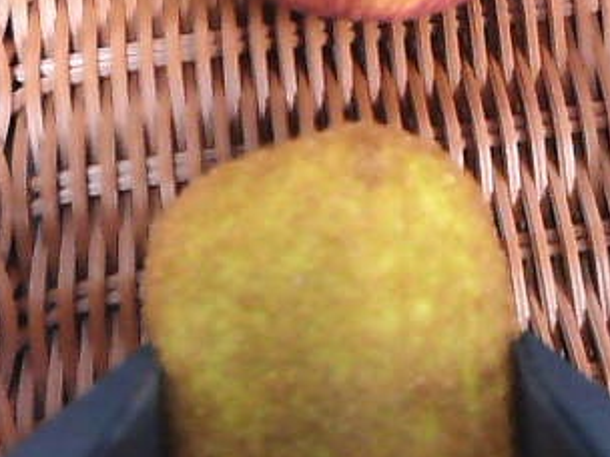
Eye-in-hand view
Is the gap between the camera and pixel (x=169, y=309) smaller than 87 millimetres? nope
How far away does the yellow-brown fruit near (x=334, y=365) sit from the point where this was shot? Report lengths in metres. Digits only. 0.112
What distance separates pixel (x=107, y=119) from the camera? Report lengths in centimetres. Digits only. 17.1
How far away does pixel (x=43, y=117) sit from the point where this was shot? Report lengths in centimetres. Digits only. 17.2
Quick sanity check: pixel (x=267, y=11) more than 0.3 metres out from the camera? nope
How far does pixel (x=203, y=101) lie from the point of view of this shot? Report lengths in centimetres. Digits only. 17.1
